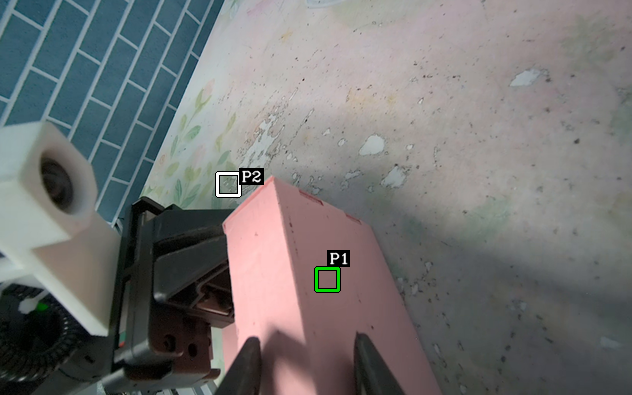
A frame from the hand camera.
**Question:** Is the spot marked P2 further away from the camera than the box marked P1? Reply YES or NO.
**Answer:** YES

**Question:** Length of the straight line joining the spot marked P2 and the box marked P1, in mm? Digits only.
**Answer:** 254

